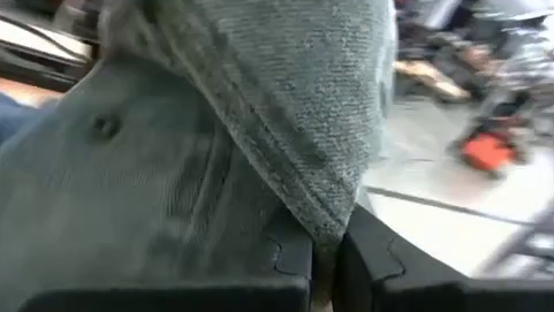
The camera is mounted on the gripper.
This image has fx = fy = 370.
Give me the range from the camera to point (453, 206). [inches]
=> 119.6 inches
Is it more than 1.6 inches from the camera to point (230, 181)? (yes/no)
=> Yes
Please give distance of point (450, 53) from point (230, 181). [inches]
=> 227.7 inches
